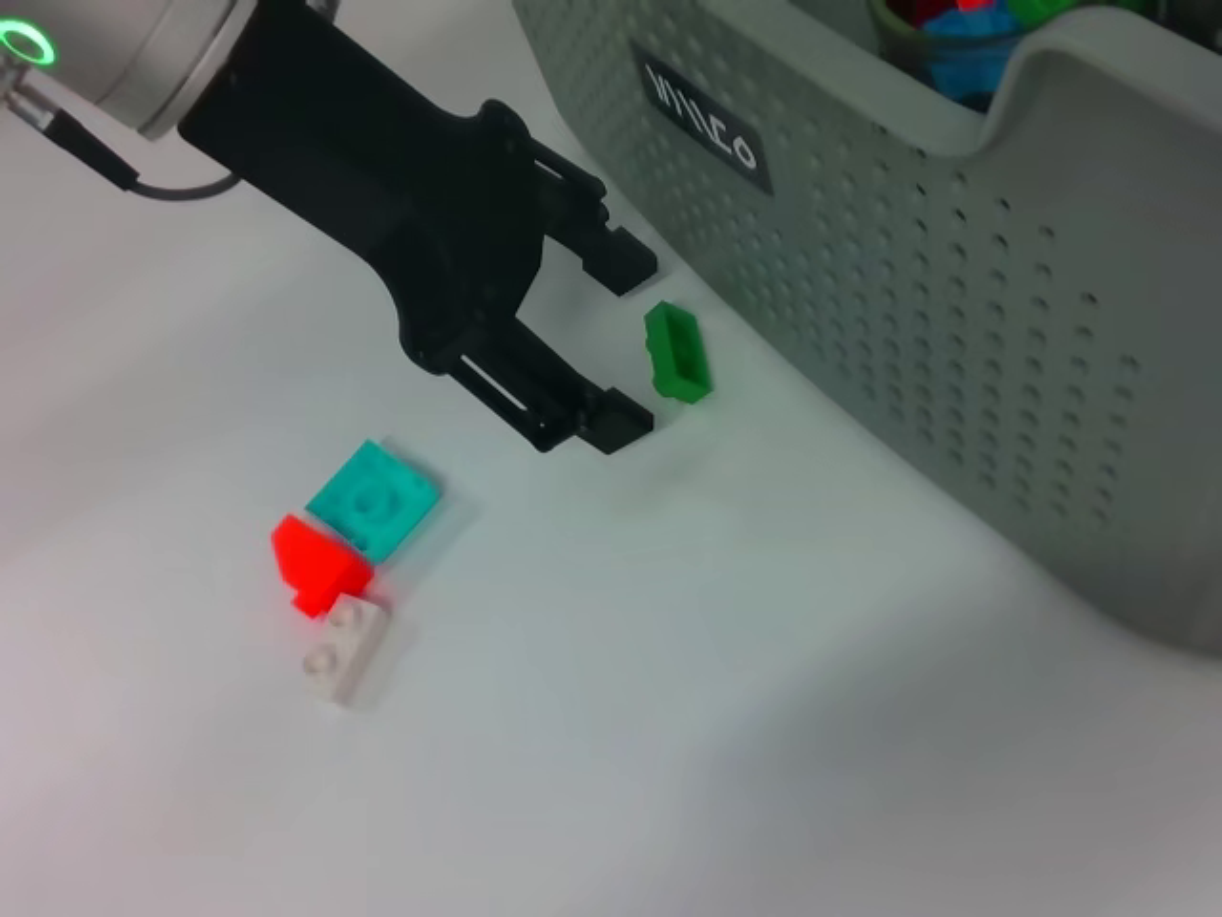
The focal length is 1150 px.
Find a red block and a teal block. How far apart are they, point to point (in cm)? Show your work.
Red block: pixel (319, 568), depth: about 36.7 cm
Teal block: pixel (375, 497), depth: about 38.0 cm
Gap across the image: about 2.6 cm
Depth gap = 38.0 - 36.7 = 1.3 cm
Total distance = sqrt(gap across the image^2 + depth gap^2) = sqrt(2.6^2 + 1.3^2) = 2.9 cm
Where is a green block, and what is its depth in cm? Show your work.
Position in the image: (673, 333)
Edges: (664, 302), (687, 402)
Apparent size = sqrt((687 - 664)^2 + (402 - 302)^2) = 103 px
Physical size: about 3.4 cm
Depth = focal length * physical size / apparent size = 1150 * 3.4 / 103 = 38.0 cm
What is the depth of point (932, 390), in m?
0.29
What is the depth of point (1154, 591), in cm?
27.4
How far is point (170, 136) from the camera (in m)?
0.52
